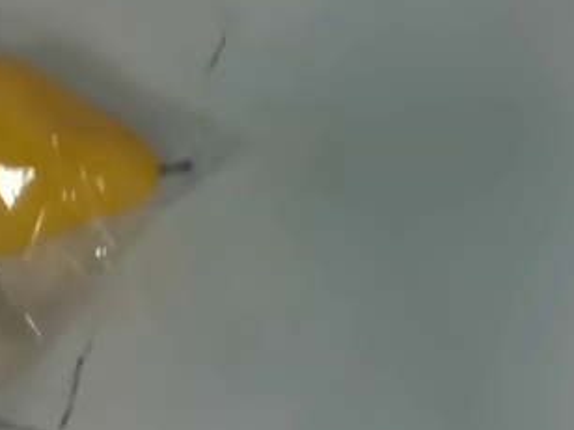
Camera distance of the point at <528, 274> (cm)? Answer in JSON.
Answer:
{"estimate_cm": 47.9}
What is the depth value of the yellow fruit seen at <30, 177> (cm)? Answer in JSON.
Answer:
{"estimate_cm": 45.3}
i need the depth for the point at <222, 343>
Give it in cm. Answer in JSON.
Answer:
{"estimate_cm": 45.8}
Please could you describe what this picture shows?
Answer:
A blurry close-up shows a yellow, pear-shaped fruit partly in view at the left, with shiny clear plastic over or around it, against a mostly empty pale grey surface with a couple of thin dark marks.
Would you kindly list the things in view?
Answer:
A yellow pear-like fruit with a dark stem, some shiny clear plastic, and a pale grey surface with thin dark marks.
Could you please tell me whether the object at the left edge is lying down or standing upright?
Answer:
Lying on its side
